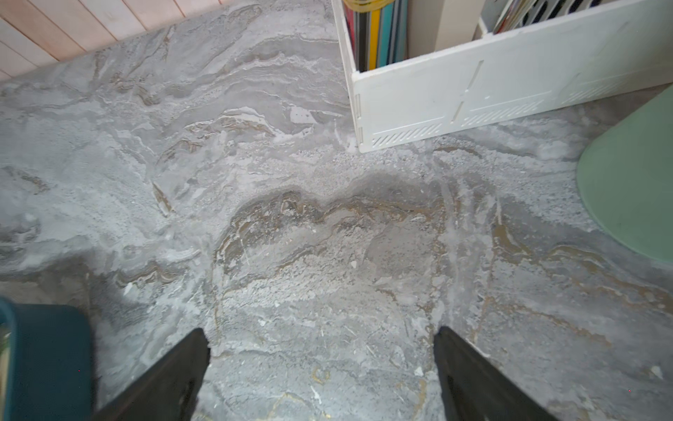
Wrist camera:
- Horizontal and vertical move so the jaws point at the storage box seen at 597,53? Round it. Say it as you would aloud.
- right by seven inches, up by four inches
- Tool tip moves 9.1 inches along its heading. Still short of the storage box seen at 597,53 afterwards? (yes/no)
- no
